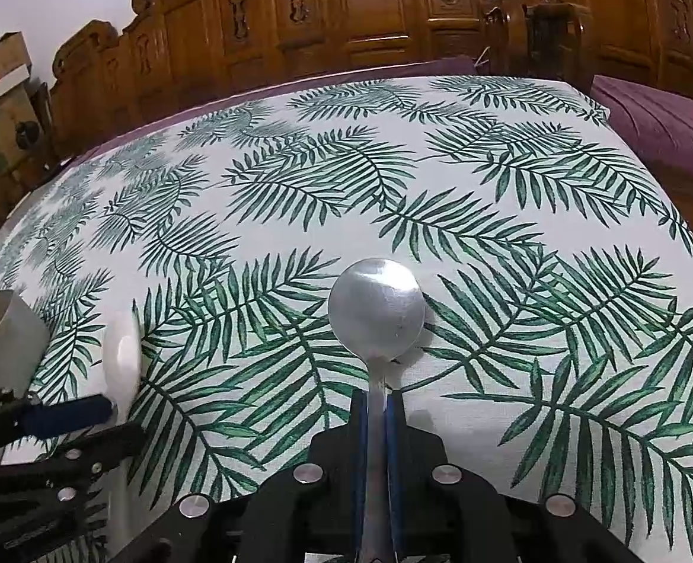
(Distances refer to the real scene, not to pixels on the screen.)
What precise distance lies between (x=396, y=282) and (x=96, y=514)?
207 millimetres

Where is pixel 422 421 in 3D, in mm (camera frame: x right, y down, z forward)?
(32, 59, 143)

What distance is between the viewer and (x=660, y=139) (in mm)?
456

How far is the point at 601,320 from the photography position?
0.154m

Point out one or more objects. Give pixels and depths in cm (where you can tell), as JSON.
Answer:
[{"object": "white spoon", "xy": [122, 352], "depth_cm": 21.0}, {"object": "metal spoon", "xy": [377, 310], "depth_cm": 16.5}, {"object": "purple-cushioned bench", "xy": [687, 138]}]

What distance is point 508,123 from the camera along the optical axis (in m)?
0.328

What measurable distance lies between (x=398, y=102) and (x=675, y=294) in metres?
0.368

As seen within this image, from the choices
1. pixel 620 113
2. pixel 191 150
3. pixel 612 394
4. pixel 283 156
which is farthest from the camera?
pixel 620 113

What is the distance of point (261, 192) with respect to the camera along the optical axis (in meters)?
0.309

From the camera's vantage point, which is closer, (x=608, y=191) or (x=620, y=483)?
(x=620, y=483)

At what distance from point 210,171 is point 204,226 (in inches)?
4.73

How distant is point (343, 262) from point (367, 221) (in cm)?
4.1

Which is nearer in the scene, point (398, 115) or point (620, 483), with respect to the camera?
point (620, 483)

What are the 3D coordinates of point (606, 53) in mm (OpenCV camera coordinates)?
(790, -756, 767)

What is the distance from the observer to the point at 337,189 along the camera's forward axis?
0.938 feet

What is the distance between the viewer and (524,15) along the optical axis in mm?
433

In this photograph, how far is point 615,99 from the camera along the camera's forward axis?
55.2 centimetres

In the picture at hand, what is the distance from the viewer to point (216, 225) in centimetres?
28.9
